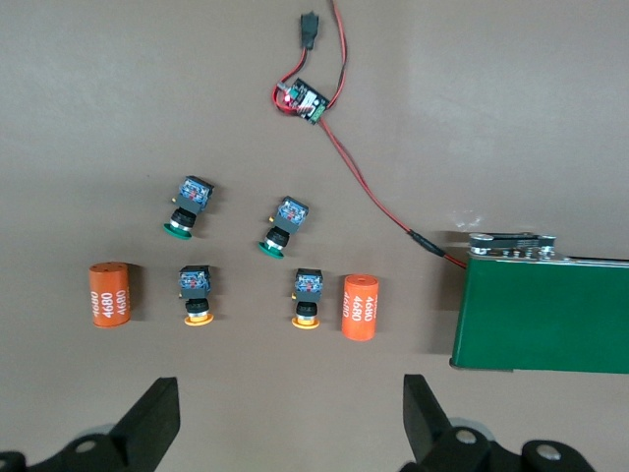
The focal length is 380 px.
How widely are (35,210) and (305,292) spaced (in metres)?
0.376

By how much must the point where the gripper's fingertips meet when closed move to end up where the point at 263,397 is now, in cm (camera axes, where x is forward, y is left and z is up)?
(42.0, 7.2, -18.0)

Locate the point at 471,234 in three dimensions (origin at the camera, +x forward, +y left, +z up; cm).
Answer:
(47.3, -19.1, 0.7)

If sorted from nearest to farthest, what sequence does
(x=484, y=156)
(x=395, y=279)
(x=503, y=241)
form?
(x=503, y=241) < (x=484, y=156) < (x=395, y=279)

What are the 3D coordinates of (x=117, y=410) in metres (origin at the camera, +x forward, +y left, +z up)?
(0.585, 0.310, -0.264)

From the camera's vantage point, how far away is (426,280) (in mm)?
541

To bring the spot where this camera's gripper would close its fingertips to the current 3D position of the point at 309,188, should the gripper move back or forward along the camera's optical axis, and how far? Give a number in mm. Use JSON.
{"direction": "forward", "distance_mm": 341}

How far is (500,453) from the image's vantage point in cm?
10.4

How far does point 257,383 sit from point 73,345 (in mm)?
277

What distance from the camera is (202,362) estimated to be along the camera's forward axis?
568 millimetres

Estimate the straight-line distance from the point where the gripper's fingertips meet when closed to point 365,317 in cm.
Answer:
35.1

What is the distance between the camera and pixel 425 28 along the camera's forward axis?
0.456m

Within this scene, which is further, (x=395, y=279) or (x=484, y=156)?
(x=395, y=279)

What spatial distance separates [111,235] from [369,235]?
13.83 inches

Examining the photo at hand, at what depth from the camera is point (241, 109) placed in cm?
47.7

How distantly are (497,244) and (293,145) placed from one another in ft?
0.929

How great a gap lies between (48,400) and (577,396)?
82.1 cm

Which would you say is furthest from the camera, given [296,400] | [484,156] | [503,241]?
[296,400]

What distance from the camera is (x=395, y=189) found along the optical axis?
50.6cm

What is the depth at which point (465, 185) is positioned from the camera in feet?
1.659

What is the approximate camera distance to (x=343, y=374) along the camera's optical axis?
577 millimetres

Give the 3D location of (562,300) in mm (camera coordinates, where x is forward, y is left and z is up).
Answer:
(477, -309, -76)

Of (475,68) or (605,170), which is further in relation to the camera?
(605,170)

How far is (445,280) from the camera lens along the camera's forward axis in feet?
1.774

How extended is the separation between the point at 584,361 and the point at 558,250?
149mm

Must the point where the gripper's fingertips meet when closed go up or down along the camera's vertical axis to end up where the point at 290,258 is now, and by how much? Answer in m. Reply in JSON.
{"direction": "up", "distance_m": 0.037}

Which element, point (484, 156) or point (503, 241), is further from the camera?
point (484, 156)
